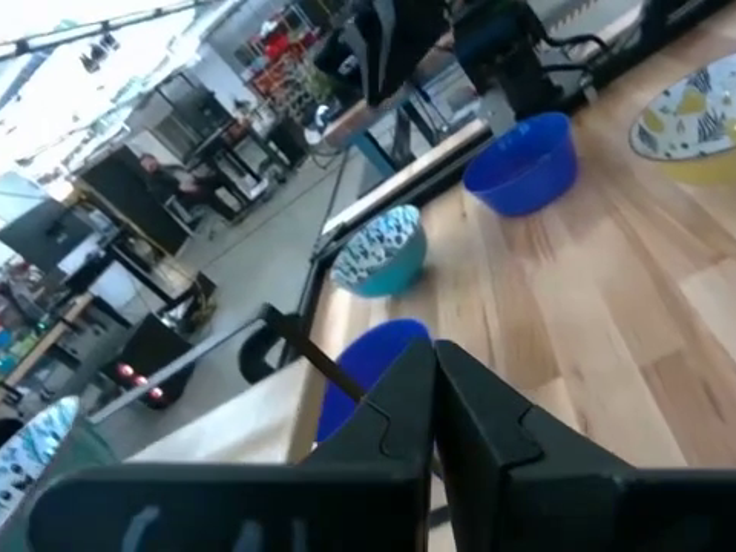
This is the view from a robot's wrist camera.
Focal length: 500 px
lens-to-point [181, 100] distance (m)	5.05
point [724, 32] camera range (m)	0.49
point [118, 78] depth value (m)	4.89
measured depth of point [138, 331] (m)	3.46
